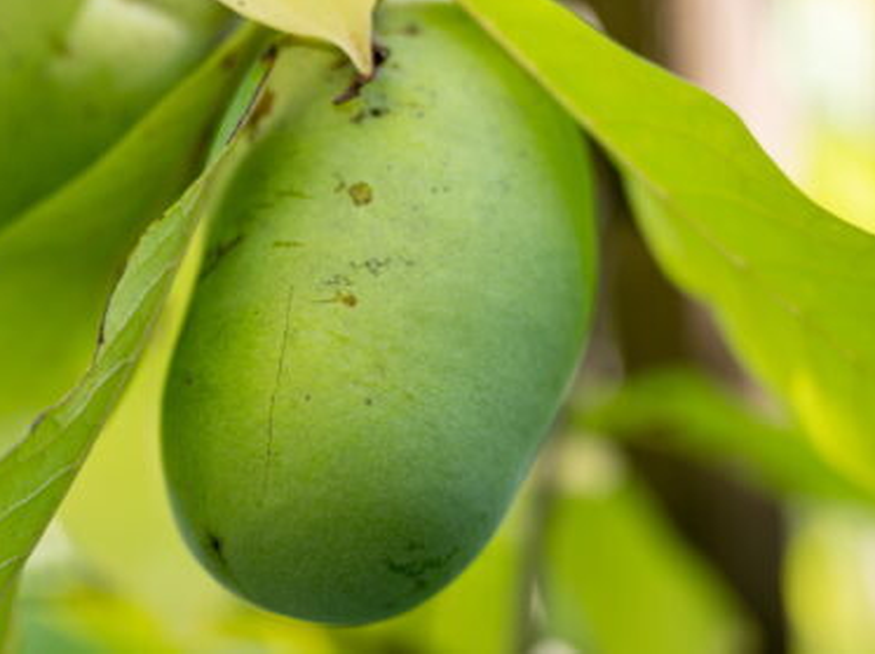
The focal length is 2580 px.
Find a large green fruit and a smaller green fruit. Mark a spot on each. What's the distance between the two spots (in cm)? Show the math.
Large green fruit: at (378, 327), depth ≈ 42.0 cm
Smaller green fruit: at (34, 55), depth ≈ 48.8 cm
Difference in the image plane ≈ 8.2 cm
Depth difference = 48.8 - 42.0 = 6.8 cm
Straight-line distance = √(difference in the image plane² + depth difference²) = √(8.2² + 6.8²) = 10.7 cm
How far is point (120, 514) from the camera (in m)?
0.568
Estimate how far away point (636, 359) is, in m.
0.731
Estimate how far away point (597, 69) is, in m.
0.439
